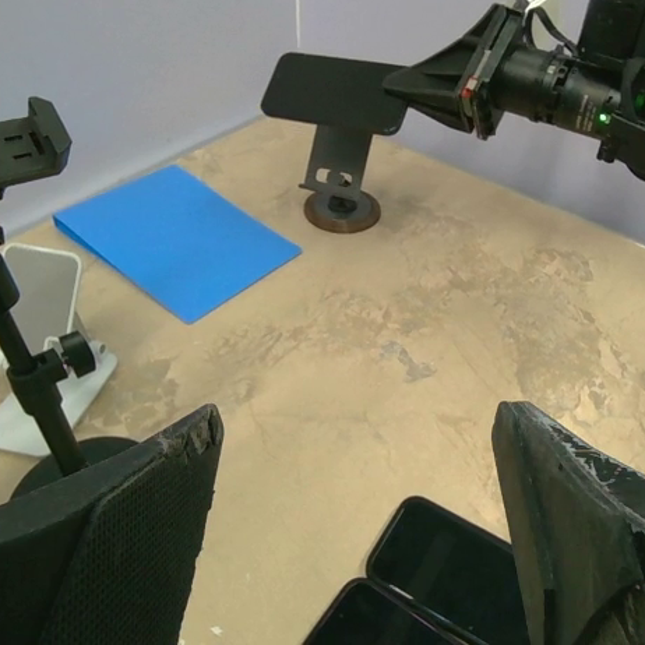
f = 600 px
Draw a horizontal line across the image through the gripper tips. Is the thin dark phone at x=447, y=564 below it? yes
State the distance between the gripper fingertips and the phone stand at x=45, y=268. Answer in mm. about 405mm
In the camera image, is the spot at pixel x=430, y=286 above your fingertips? yes
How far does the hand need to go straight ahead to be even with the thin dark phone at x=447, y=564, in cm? about 7.3cm
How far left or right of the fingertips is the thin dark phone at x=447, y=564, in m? 0.040m to the right
